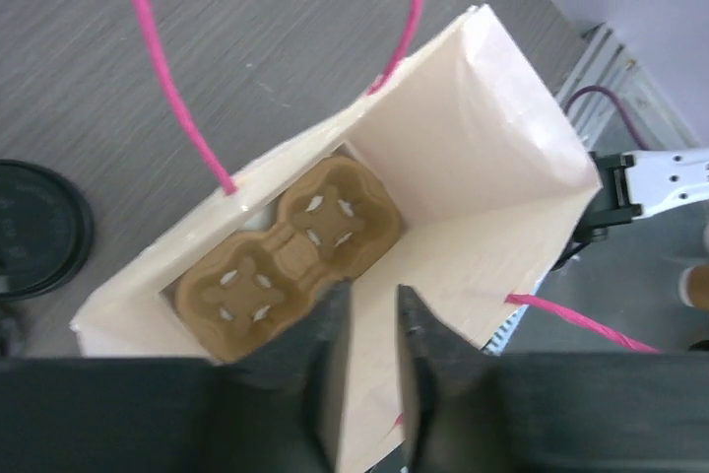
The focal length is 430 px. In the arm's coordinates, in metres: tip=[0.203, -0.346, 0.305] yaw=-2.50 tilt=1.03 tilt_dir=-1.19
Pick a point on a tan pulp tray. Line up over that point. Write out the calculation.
Tan pulp tray: at (247, 291)
Going straight down, the gripper lands at: (261, 286)
Gap right in the image: about -0.012 m
Gap up in the image: about -0.005 m
Image right, in the arm's axes = (cos(yaw), sin(yaw)) = (cos(-2.50), sin(-2.50)) = (-0.801, -0.598)
Image up, in the arm's axes = (-sin(yaw), cos(yaw)) = (0.598, -0.801)
Move = gap right * image right + gap up * image up = -0.012 * (-0.801, -0.598) + (-0.005) * (0.598, -0.801) = (0.007, 0.011) m
Goal = tip + move = (0.203, -0.346) + (0.007, 0.011) = (0.210, -0.335) m
Distance to move = sqrt(0.007^2 + 0.011^2) = 0.013 m
Lined up before the move (within 0.02 m)? 0.013 < 0.02, so yes
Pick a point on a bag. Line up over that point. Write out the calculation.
Bag: at (461, 135)
Going straight down, the gripper lands at: (261, 286)
Gap right in the image: about 0.093 m
Gap up in the image: about 0.095 m
Image right, in the arm's axes = (cos(yaw), sin(yaw)) = (cos(-2.50), sin(-2.50)) = (-0.801, -0.598)
Image up, in the arm's axes = (-sin(yaw), cos(yaw)) = (0.598, -0.801)
Move = gap right * image right + gap up * image up = 0.093 * (-0.801, -0.598) + 0.095 * (0.598, -0.801) = (-0.018, -0.132) m
Goal = tip + move = (0.203, -0.346) + (-0.018, -0.132) = (0.185, -0.478) m
Distance to move = sqrt((-0.018)^2 + (-0.132)^2) = 0.133 m
Lined up before the move (within 0.02 m)? 0.133 >= 0.02, so no
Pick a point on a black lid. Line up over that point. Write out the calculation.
Black lid: at (27, 216)
Going straight down, the gripper lands at: (261, 286)
Gap right in the image: about -0.157 m
Gap up in the image: about 0.044 m
Image right, in the arm's axes = (cos(yaw), sin(yaw)) = (cos(-2.50), sin(-2.50)) = (-0.801, -0.598)
Image up, in the arm's axes = (-sin(yaw), cos(yaw)) = (0.598, -0.801)
Move = gap right * image right + gap up * image up = -0.157 * (-0.801, -0.598) + 0.044 * (0.598, -0.801) = (0.152, 0.059) m
Goal = tip + move = (0.203, -0.346) + (0.152, 0.059) = (0.355, -0.287) m
Distance to move = sqrt(0.152^2 + 0.059^2) = 0.163 m
Lined up before the move (within 0.02 m)? 0.163 >= 0.02, so no
